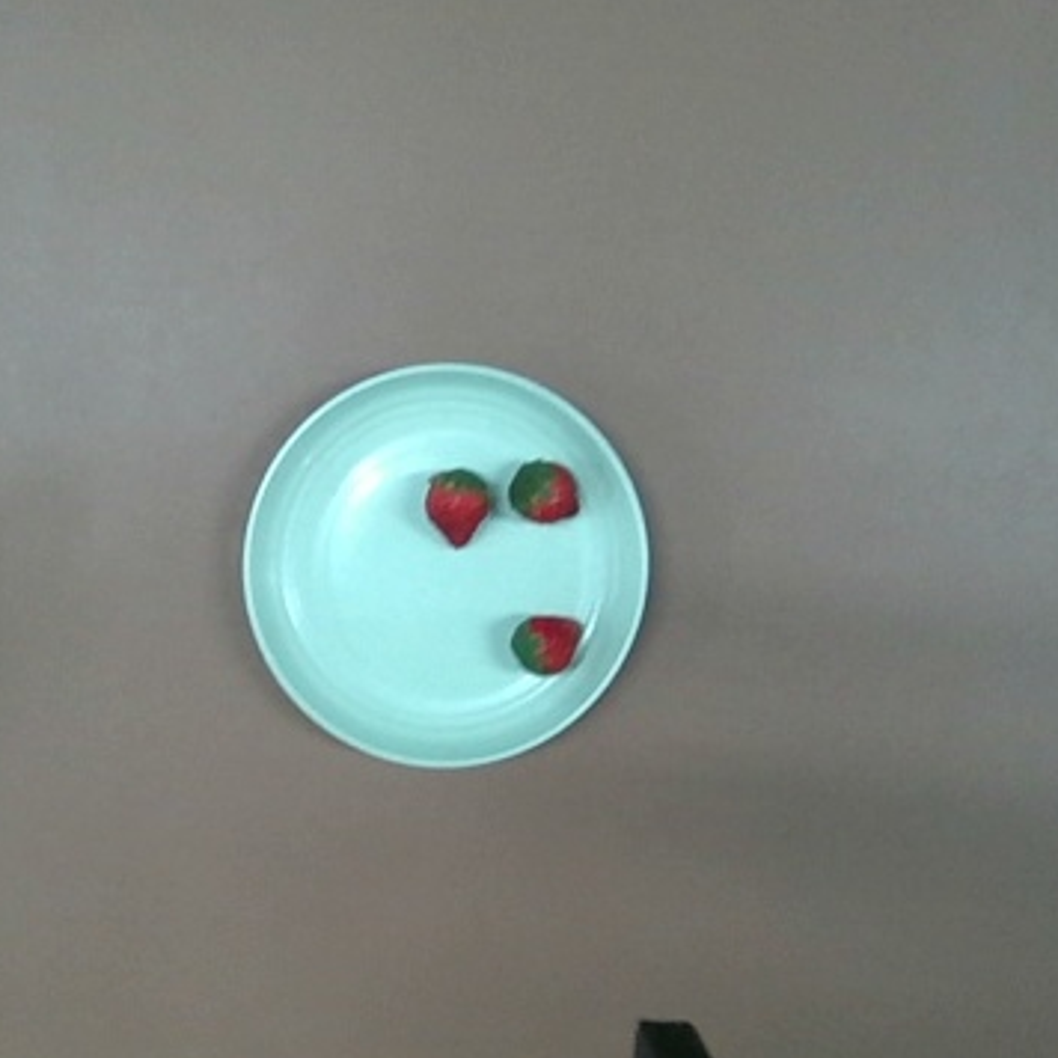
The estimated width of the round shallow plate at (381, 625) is 198 millimetres.
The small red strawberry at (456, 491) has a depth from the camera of 556 millimetres.
